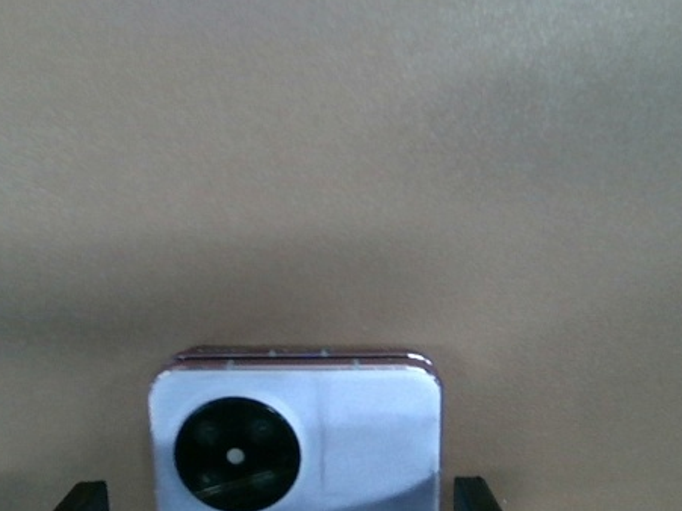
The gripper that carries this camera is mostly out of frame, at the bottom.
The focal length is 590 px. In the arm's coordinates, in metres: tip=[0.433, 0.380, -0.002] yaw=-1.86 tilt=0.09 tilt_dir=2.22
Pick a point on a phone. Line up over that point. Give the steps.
Phone: pixel (295, 455)
Where the gripper would land: (282, 489)
Error right in the picture: about 0.005 m
Error up in the picture: about 0.020 m
Picture right, in the arm's axes = (cos(yaw), sin(yaw)) = (cos(-1.86), sin(-1.86)) = (-0.285, -0.958)
Picture up, in the arm's axes = (-sin(yaw), cos(yaw)) = (0.958, -0.285)
Move = error right * picture right + error up * picture up = 0.005 * (-0.285, -0.958) + 0.020 * (0.958, -0.285) = (0.018, -0.010) m
New position = tip + move = (0.433, 0.380) + (0.018, -0.010) = (0.451, 0.370) m
Length of the move = sqrt(0.018^2 + (-0.010)^2) = 0.021 m
Lined up to begin with (within 0.02 m)? 0.021 >= 0.02, so no
